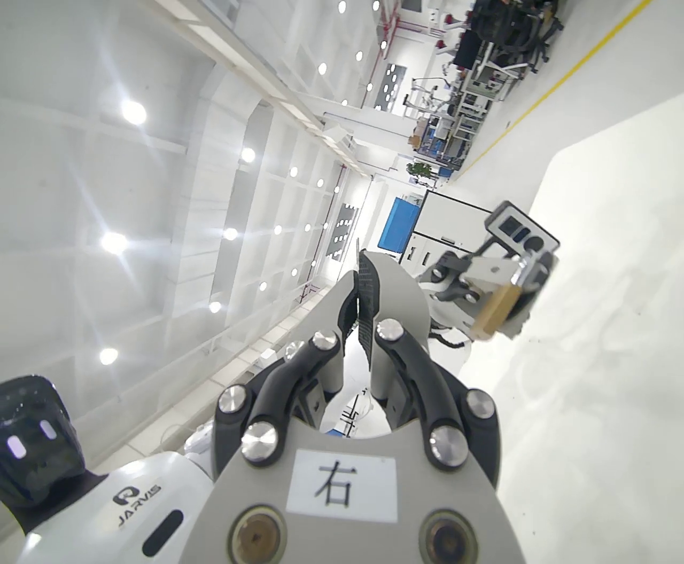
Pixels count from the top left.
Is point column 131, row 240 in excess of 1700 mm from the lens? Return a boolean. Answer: true
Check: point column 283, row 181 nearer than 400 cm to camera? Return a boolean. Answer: false
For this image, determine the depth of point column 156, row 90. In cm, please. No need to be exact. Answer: 248 cm
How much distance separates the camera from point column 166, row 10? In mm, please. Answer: 2107 mm
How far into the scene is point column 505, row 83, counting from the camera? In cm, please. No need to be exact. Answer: 423 cm
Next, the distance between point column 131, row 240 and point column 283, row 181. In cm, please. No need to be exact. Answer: 284 cm
